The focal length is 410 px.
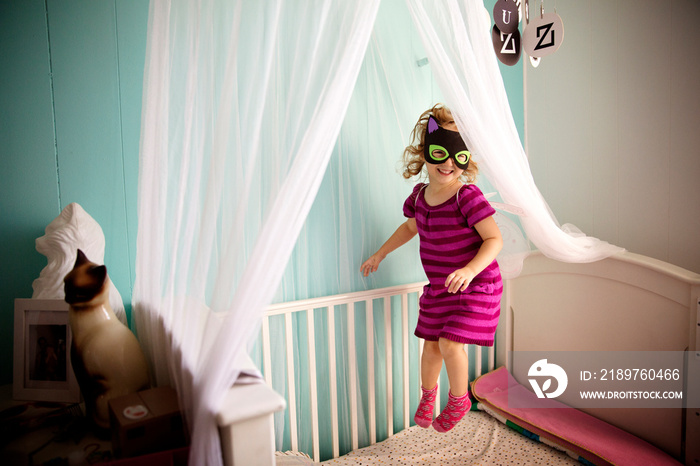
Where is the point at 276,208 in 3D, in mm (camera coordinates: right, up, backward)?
(-143, 48, -797)

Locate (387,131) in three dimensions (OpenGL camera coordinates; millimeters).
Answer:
(141, 383, -1541)

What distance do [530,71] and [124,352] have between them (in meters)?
2.18

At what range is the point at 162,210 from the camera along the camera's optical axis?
1028mm

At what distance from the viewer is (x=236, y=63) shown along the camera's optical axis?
851mm

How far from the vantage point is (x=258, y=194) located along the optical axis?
917 mm

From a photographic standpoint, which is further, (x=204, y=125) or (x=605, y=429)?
(x=605, y=429)

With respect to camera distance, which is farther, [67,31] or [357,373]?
[357,373]

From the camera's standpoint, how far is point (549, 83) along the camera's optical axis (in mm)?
2043

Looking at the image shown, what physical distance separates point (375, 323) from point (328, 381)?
309 millimetres

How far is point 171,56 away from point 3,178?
2.13ft

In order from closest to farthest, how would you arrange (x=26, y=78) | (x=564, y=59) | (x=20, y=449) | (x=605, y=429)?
(x=20, y=449) < (x=26, y=78) < (x=605, y=429) < (x=564, y=59)

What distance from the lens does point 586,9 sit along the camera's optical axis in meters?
1.85

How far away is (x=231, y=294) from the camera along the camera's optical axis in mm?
850

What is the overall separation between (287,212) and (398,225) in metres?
0.99

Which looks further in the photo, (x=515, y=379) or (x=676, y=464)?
(x=515, y=379)

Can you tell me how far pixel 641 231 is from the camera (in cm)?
171

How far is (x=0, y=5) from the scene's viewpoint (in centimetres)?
117

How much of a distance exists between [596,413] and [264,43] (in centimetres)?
188

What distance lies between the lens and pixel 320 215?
5.15ft

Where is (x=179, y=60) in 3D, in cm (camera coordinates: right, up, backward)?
(-42, 42, -101)

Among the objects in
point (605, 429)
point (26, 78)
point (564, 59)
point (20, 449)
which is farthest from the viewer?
point (564, 59)

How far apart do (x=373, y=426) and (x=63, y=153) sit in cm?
151
